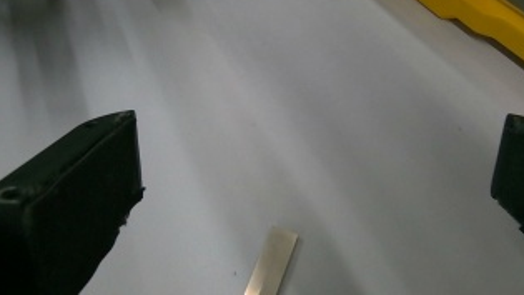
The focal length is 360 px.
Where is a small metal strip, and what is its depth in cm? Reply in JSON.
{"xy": [280, 242], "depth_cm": 15.6}
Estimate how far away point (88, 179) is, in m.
0.066
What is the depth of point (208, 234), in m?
0.164
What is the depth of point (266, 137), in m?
0.190
